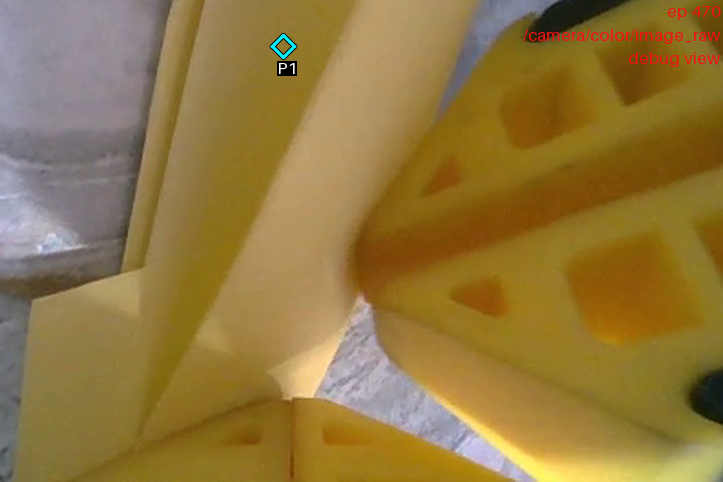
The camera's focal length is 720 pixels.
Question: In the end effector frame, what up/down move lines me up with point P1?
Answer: 5.4cm up

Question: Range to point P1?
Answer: 6.6cm

